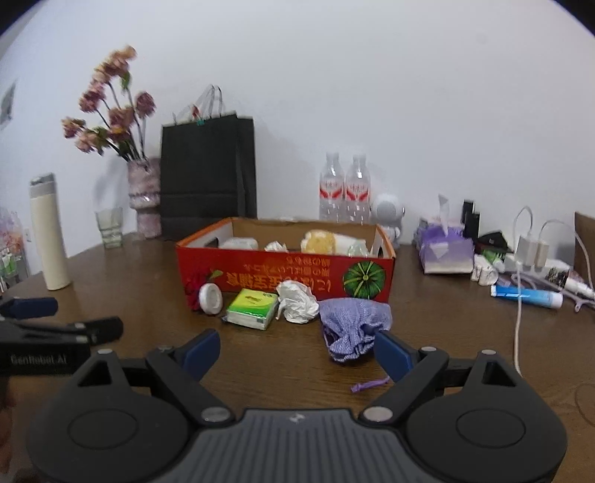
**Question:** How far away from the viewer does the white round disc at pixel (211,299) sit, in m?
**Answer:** 0.345 m

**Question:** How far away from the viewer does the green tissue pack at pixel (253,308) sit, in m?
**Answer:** 0.325 m

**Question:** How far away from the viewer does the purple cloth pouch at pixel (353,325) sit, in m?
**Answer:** 0.259 m

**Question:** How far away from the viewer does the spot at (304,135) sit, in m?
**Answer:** 0.662 m

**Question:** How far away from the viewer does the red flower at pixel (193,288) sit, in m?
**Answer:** 0.342 m

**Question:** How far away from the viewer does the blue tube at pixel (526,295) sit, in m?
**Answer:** 0.357 m

